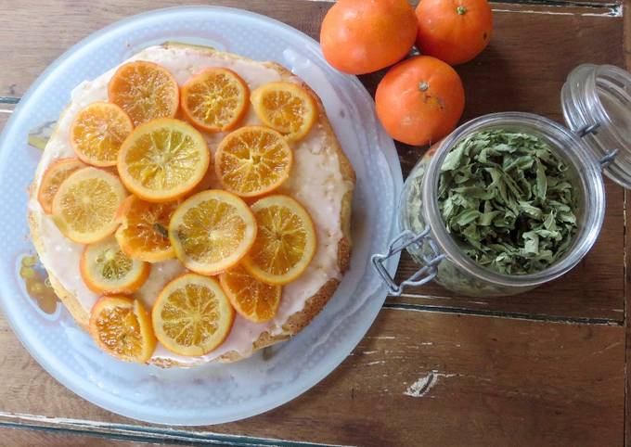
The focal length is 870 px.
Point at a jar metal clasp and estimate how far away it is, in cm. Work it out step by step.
Position in the image: (399, 248)
Edges: (381, 277), (435, 244)
Apparent size = √((435 − 381)² + (277 − 244)²) = 63 px
Actual size ≈ 4.1 cm
Distance = focal length × actual size / apparent size = 870 × 4.1 / 63 = 56.6 cm
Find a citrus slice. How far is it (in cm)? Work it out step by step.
Position in the image: (162, 159)
Edges: (121, 175), (205, 144)
Apparent size = √((205 − 121)² + (175 − 144)²) = 90 px
Actual size ≈ 6.0 cm
Distance = focal length × actual size / apparent size = 870 × 6.0 / 90 = 58.0 cm
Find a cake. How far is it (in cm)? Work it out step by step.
Position in the image: (304, 184)
Edges: (32, 195), (349, 220)
Apparent size = √((349 − 32)² + (220 − 195)²) = 318 px
Actual size ≈ 21.9 cm
Distance = focal length × actual size / apparent size = 870 × 21.9 / 318 = 59.9 cm
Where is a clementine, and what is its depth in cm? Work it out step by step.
Position in the image: (419, 100)
Edges: (385, 129), (455, 70)
Apparent size = √((455 − 385)² + (129 − 70)²) = 92 px
Actual size ≈ 6.2 cm
Distance = focal length × actual size / apparent size = 870 × 6.2 / 92 = 58.6 cm
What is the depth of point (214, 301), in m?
0.578
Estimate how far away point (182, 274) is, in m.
0.587
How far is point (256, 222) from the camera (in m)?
0.575
